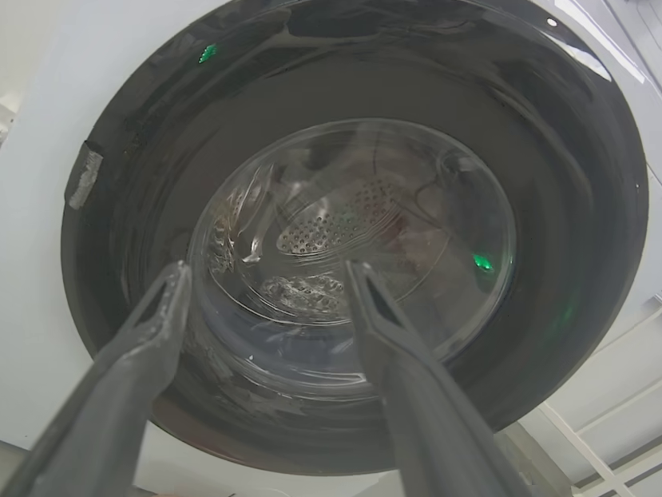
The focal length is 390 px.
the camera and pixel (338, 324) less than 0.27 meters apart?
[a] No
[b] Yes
[a] No
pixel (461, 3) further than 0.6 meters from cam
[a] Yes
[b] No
[b] No
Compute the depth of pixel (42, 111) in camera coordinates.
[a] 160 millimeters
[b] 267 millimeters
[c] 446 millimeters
[b] 267 millimeters
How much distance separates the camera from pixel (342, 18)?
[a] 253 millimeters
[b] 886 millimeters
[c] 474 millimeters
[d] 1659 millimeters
[a] 253 millimeters
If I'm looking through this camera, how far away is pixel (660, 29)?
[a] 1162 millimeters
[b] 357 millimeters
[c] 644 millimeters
[b] 357 millimeters
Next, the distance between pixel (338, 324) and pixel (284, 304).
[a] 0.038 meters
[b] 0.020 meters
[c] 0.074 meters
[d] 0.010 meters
[c] 0.074 meters
